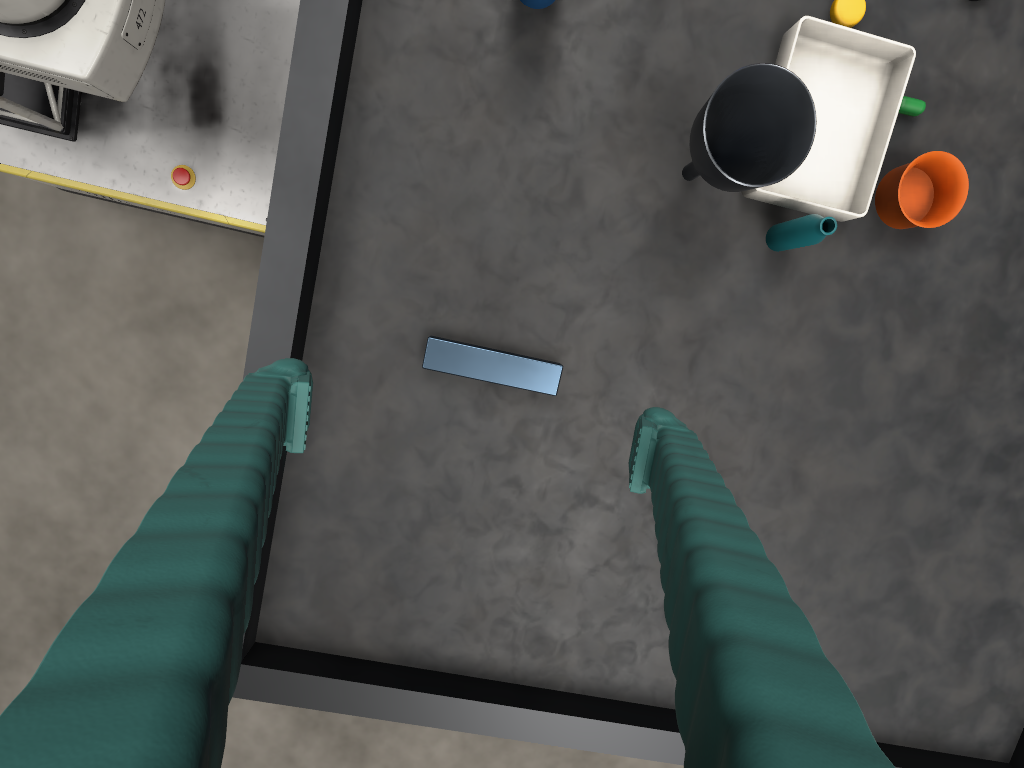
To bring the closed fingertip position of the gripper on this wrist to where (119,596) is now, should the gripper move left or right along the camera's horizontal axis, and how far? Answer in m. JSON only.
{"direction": "left", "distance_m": 0.041}

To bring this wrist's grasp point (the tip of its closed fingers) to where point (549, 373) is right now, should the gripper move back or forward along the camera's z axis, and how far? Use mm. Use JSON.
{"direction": "forward", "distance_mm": 201}

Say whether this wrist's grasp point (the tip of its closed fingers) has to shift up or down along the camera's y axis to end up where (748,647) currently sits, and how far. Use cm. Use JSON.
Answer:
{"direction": "down", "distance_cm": 2.5}

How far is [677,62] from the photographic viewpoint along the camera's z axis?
485 millimetres

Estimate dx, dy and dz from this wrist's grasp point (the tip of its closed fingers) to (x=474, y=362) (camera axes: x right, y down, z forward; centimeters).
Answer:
(-1.6, -4.4, 19.5)

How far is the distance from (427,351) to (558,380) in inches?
5.32

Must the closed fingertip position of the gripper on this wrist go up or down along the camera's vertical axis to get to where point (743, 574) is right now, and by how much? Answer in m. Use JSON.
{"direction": "down", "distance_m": 0.023}

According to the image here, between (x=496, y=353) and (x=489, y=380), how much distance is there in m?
0.03

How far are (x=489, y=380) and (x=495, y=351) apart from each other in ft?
0.10

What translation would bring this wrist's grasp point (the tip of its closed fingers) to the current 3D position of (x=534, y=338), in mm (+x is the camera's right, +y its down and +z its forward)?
(45, -70, 217)

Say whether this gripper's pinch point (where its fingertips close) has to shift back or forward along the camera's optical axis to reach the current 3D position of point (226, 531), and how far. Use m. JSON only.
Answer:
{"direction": "back", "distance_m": 0.197}

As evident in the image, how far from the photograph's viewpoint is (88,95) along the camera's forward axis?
968 millimetres

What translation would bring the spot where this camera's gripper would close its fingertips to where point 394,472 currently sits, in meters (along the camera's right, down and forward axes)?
(-0.105, 0.072, 0.230)

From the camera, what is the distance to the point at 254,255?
1.30 meters

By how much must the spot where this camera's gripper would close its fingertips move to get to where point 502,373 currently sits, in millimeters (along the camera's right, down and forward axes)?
(12, -33, 199)

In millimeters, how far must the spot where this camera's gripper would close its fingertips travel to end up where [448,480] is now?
253

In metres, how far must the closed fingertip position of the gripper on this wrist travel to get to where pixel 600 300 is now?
0.27

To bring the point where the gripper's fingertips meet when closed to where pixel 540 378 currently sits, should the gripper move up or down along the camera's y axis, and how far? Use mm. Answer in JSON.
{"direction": "up", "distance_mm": 28}

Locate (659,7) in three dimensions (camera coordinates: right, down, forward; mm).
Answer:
(142, -363, 477)

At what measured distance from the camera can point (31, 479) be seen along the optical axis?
4.433 feet
